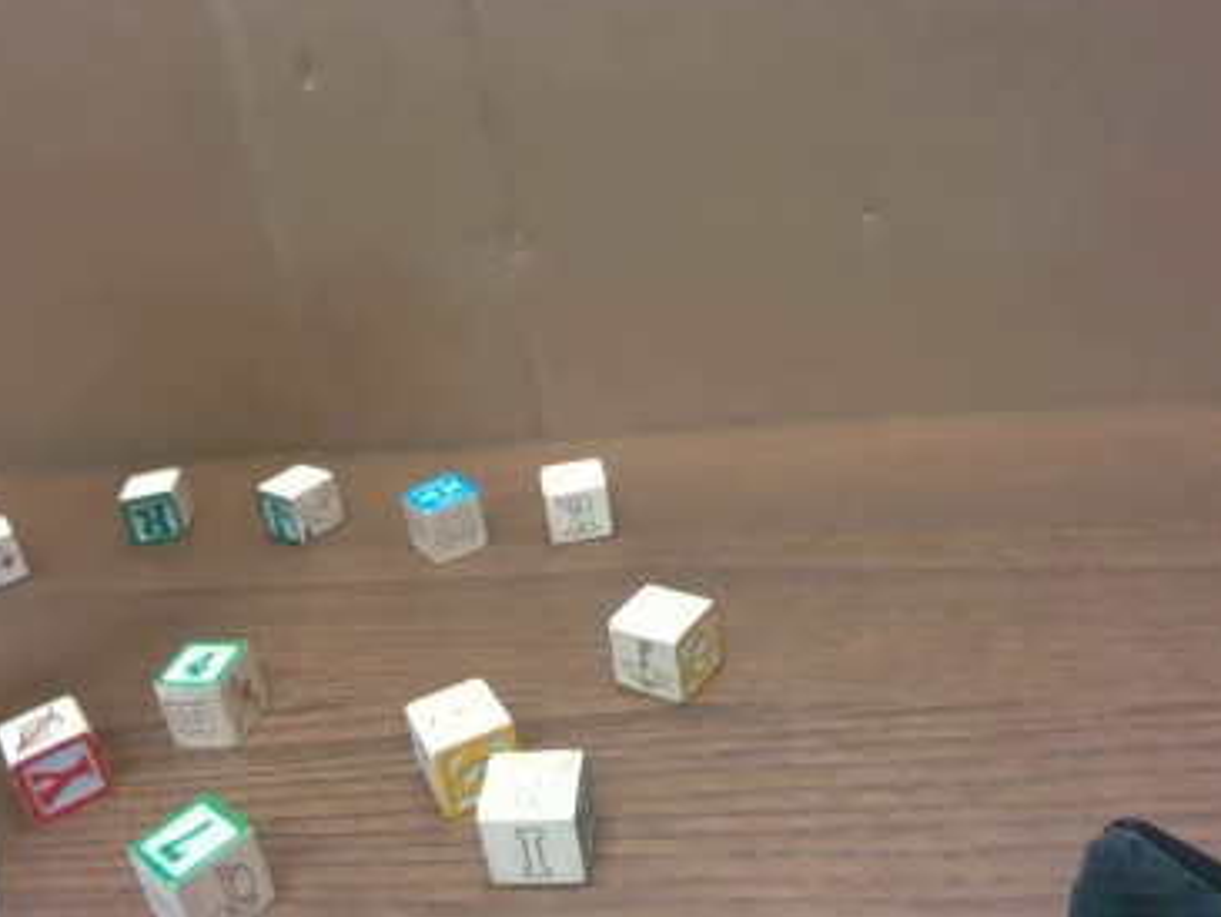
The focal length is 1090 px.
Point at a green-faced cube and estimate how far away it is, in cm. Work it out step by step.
Location: (202, 851)
Edges: (155, 910), (253, 834)
Span in the image = √((253 - 155)² + (910 - 834)²) = 124 px
True span ≈ 3.6 cm
Distance from the camera = focal length · true span / span in the image = 1090 · 3.6 / 124 = 31.6 cm
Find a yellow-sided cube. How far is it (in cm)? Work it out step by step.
Location: (459, 724)
Edges: (419, 765), (512, 729)
Span in the image = √((512 - 419)² + (765 - 729)²) = 100 px
True span ≈ 3.4 cm
Distance from the camera = focal length · true span / span in the image = 1090 · 3.4 / 100 = 37.1 cm
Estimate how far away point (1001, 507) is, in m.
0.502
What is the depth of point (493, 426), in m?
0.668
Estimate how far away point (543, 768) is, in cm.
34.3
